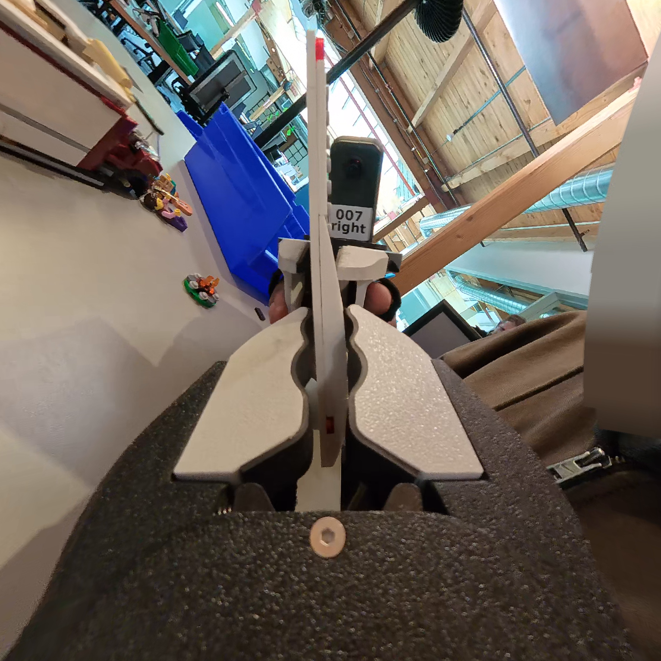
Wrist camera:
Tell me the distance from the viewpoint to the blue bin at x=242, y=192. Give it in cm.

Roughly 37.2 cm from the viewpoint.

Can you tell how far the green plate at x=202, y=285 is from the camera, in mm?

I'd estimate 257 mm.

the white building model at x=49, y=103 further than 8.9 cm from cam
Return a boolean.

True

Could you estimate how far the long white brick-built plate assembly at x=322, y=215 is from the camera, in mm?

Roughly 113 mm.

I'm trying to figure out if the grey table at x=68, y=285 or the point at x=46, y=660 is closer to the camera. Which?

The point at x=46, y=660 is closer.

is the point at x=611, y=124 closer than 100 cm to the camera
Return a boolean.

False

